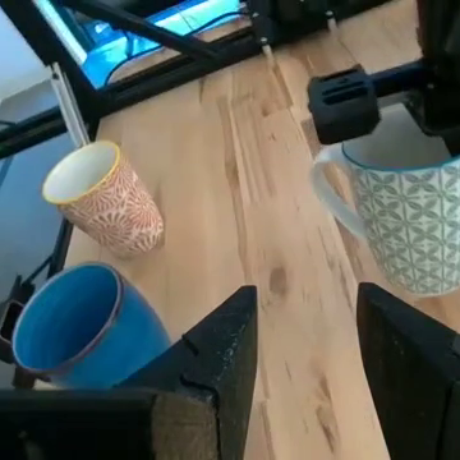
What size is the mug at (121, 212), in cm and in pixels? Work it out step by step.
True size ~ 12.8 cm
Edge pixels: (66, 157), (154, 246)
Apparent size = sqrt((154 - 66)**2 + (246 - 157)**2) = 125 px
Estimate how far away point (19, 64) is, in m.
3.17
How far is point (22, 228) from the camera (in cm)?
217.5
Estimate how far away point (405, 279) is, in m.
0.27
